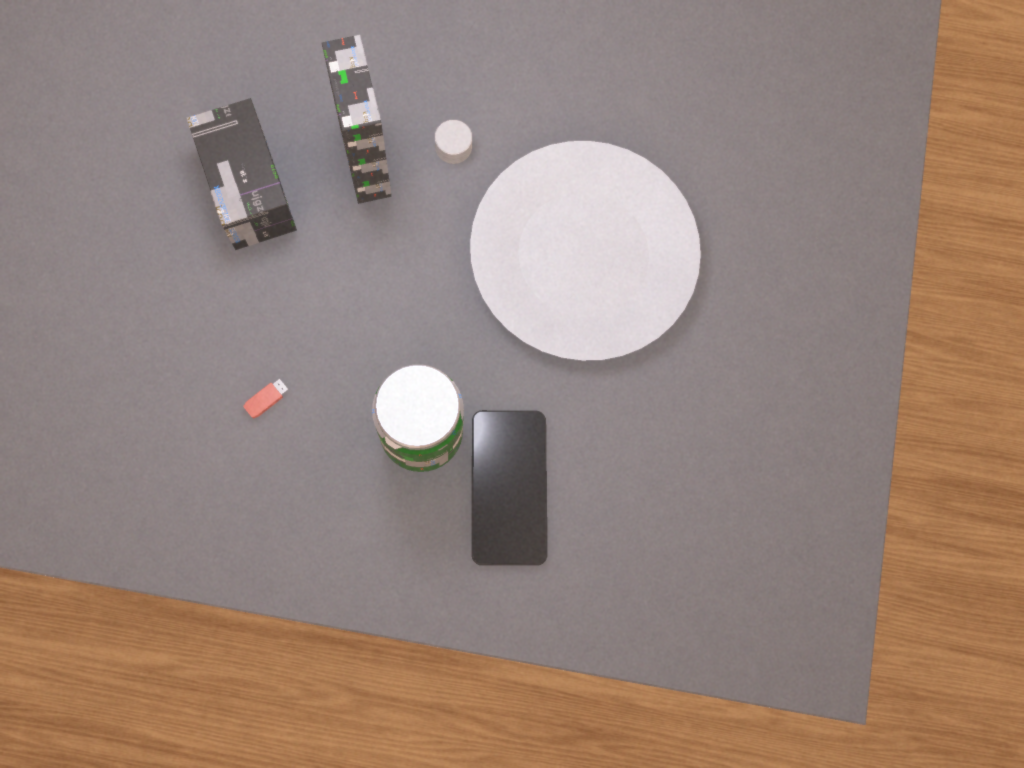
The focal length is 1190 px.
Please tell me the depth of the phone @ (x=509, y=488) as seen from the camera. 1.21 m
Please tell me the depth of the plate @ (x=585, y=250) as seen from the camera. 1.28 m
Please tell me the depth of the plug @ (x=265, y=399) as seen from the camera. 1.22 m
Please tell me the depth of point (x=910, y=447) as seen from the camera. 1.93 m
